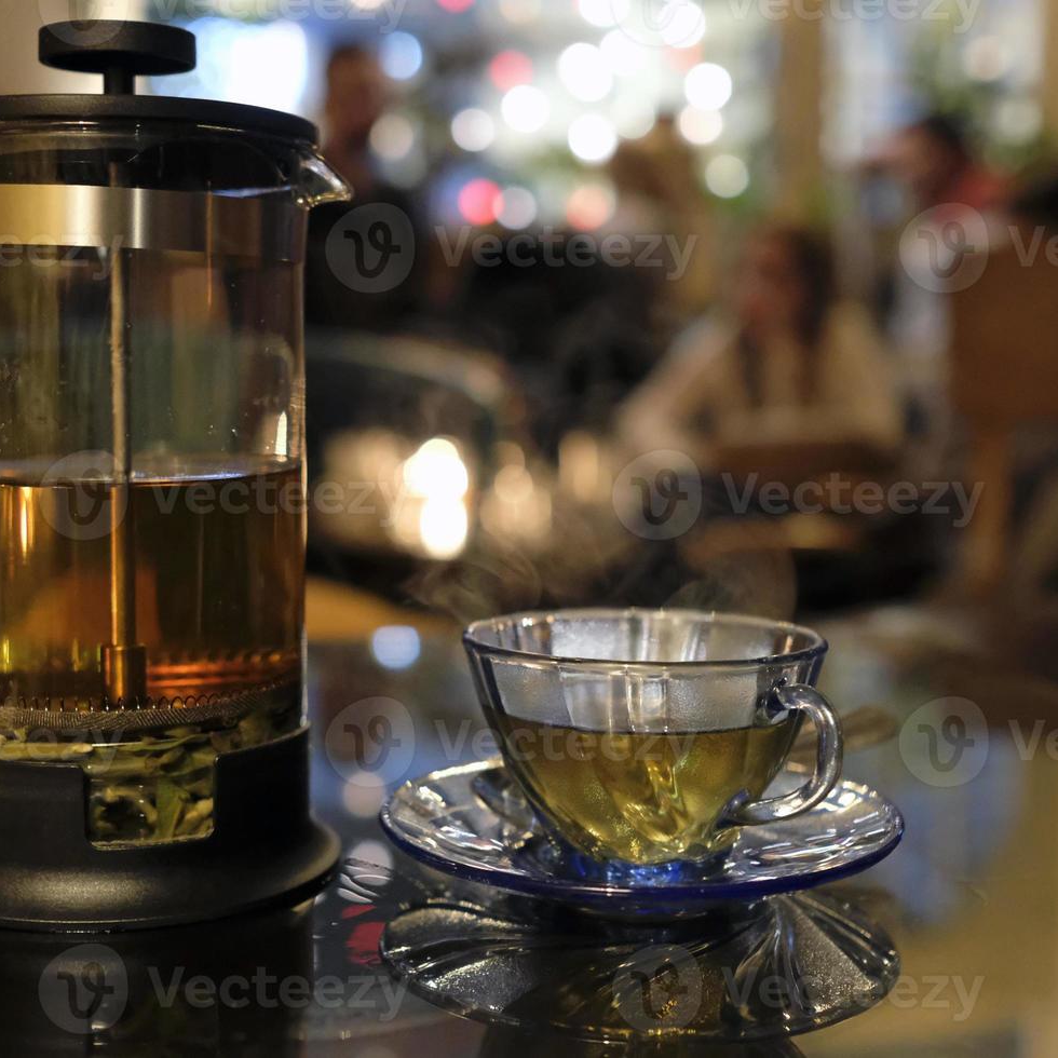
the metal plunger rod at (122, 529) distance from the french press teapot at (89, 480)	1.6 centimeters
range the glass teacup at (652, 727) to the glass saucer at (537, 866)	4.8 centimeters
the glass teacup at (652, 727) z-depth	59.3 centimeters
